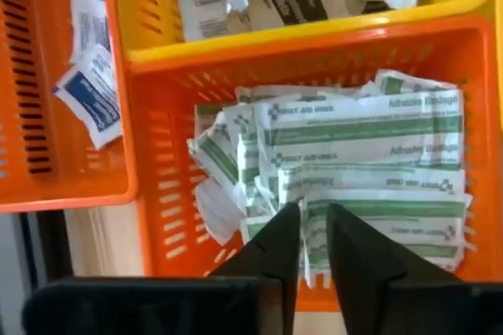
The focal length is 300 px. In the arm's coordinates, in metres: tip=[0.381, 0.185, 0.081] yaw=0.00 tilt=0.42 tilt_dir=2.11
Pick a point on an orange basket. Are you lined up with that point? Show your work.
Orange basket: at (164, 140)
Spot straight below the gripper: (322, 214)
Gap right in the picture ≈ -0.079 m
Gap up in the picture ≈ 0.034 m
Picture right, in the arm's axes = (cos(yaw), sin(yaw)) = (cos(0.00), sin(0.00)) = (1.000, 0.000)
Picture up, in the arm's axes = (-sin(yaw), cos(yaw)) = (0.000, 1.000)
Move = gap right × picture right + gap up × picture up = -0.079 × (1.000, 0.000) + 0.034 × (0.000, 1.000) = (-0.079, 0.034) m
New position = tip + move = (0.381, 0.185) + (-0.079, 0.034) = (0.302, 0.219) m
Length of the move = √((-0.079)² + 0.034²) = 0.086 m
Lined up (within 0.02 m)? 0.086 ≥ 0.02, so no
